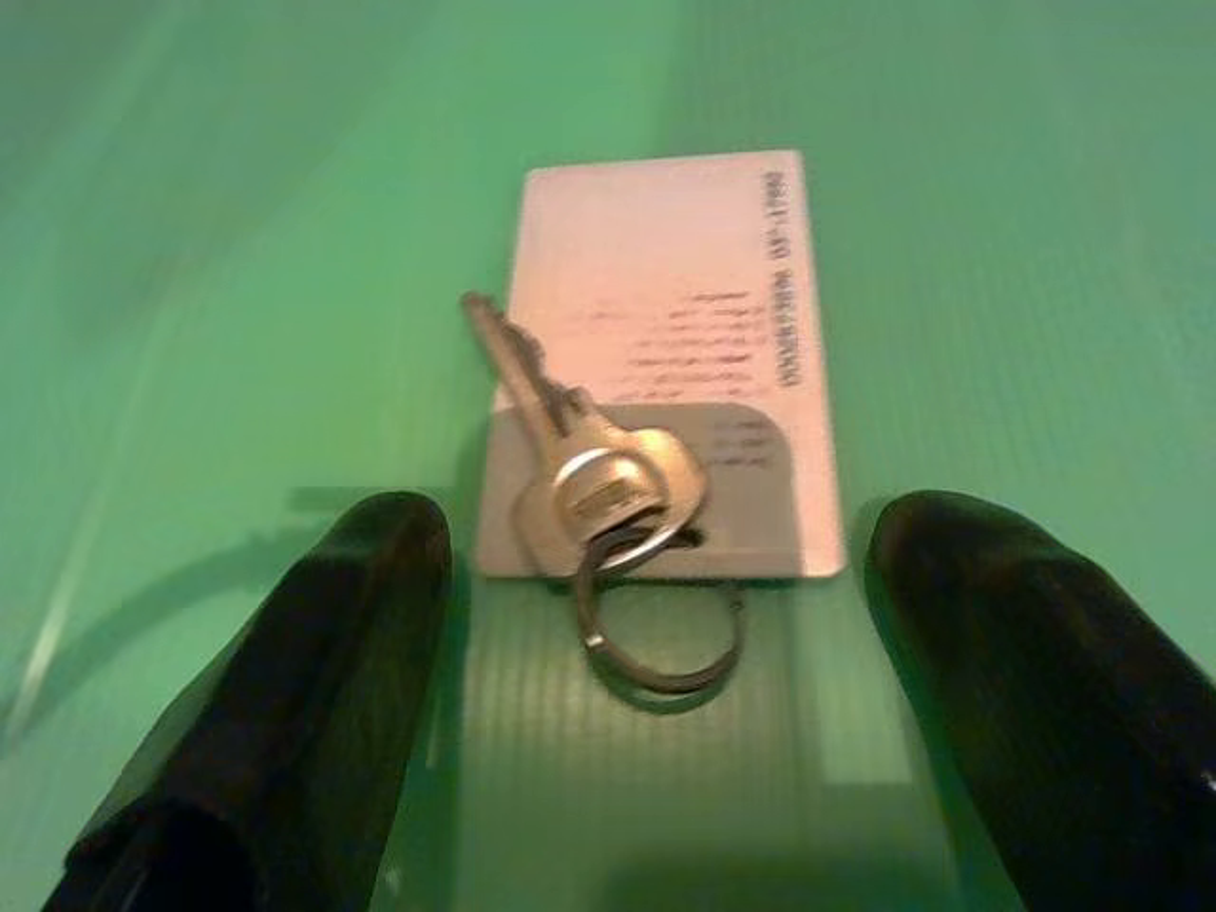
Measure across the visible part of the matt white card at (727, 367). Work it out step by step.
Real size: about 3.8 cm
Opposite edges: (566, 384), (823, 357)
Apparent size = sqrt((823 - 566)^2 + (384 - 357)^2) = 258 px
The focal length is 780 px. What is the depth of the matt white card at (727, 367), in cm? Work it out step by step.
Distance = focal length * real size / apparent size = 780 * 3.8 / 258 = 11.5 cm
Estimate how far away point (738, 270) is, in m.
0.123
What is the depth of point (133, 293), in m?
0.138
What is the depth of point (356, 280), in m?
0.132
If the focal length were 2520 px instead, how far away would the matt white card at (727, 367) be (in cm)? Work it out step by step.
Distance = focal length * real size / apparent size = 2520 * 3.8 / 258 = 37.1 cm
